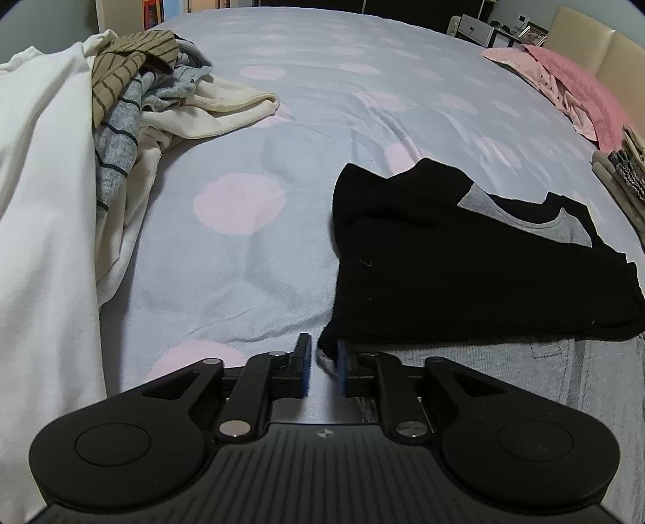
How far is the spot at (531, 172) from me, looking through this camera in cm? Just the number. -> 34.0
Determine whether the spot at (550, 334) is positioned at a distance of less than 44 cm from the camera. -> yes
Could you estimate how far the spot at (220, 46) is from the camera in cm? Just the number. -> 48.4
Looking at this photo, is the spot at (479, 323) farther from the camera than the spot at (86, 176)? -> yes
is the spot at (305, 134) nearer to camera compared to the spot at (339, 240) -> no
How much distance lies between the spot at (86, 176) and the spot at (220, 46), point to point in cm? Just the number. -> 56.3
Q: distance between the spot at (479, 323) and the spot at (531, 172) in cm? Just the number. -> 31.2
